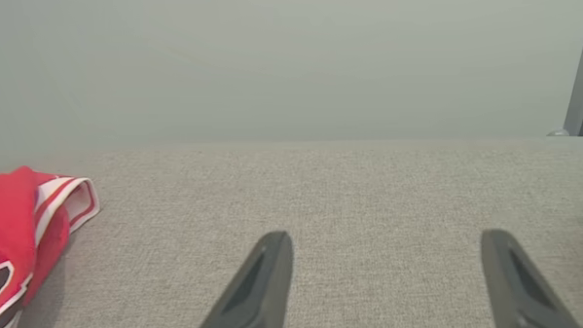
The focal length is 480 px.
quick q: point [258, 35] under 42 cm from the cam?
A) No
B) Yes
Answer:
A) No
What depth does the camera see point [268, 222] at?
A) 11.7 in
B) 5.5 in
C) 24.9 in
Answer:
A) 11.7 in
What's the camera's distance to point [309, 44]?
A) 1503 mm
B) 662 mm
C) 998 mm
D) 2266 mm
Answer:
B) 662 mm
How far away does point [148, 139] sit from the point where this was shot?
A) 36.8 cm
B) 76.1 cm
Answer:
B) 76.1 cm
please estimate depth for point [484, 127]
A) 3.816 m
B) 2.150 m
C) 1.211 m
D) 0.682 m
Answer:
D) 0.682 m
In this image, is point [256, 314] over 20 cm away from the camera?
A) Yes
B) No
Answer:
B) No
